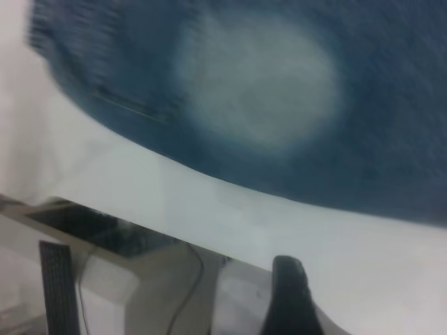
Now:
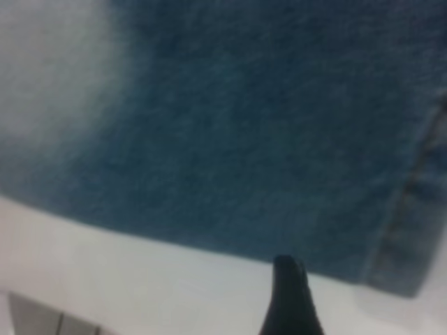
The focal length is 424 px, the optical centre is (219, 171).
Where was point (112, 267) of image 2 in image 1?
[277, 239]
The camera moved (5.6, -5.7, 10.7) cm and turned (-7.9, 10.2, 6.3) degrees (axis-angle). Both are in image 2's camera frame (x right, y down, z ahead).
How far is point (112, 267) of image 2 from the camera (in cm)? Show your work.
In image 1: (277, 239)
Lens distortion: small
Corrected for the turn = (277, 239) rotated by (7.9, -10.2, -6.3) degrees = (205, 177)
Parallax in x = 205 − 112 = 93 px
Pixels from centre = 205 − 219 = -14 px
Depth = (focal length × move right − pixels from centre × move ahead) ÷ parallax = (424 × 5.6 − (-14) × 10.7) ÷ 93 = (2374.4 − (-149.8)) ÷ 93 = 2524.2 ÷ 93 = 27.1 cm
